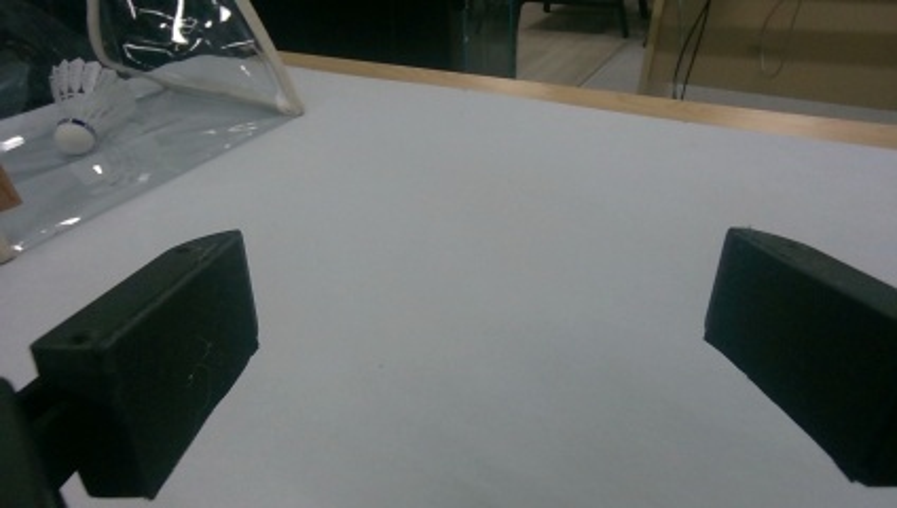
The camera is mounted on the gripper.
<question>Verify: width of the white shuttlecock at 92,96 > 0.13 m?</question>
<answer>no</answer>
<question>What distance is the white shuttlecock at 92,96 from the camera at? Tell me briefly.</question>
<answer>Close to 0.394 m.</answer>
